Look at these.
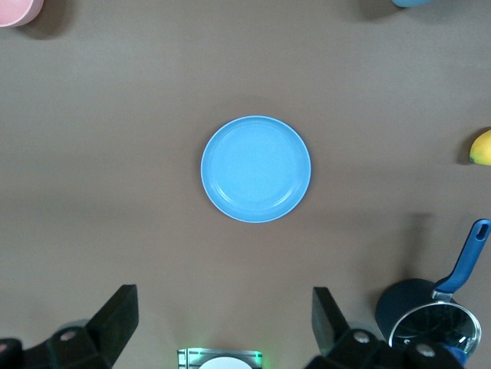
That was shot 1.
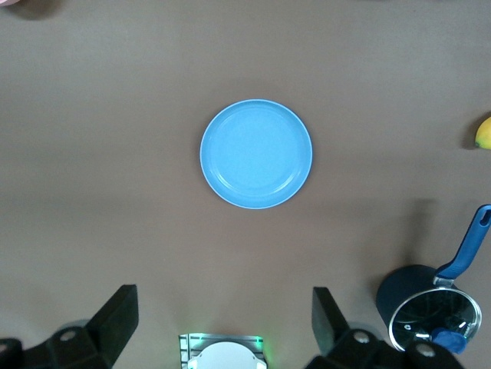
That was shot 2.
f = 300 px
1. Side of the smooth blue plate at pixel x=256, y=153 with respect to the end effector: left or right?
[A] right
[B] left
A
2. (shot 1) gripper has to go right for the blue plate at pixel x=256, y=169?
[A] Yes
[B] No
A
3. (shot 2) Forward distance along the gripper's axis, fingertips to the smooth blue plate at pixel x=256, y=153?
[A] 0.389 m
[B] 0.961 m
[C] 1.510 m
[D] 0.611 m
A
